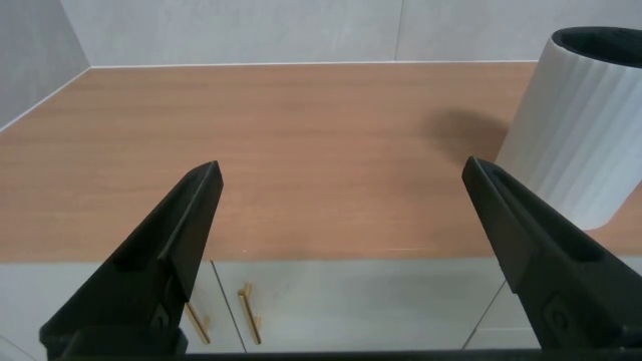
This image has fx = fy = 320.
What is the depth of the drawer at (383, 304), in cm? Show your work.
Real size ≈ 37.3 cm
Opposite edges: (229, 307), (488, 303)
Size in the image = √((488 − 229)² + (307 − 303)²) = 259 px
Distance = focal length × real size ÷ size in the image = 320 × 37.3 ÷ 259 = 46.1 cm
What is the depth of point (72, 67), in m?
0.753
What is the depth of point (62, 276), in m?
0.374
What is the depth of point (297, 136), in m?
0.544
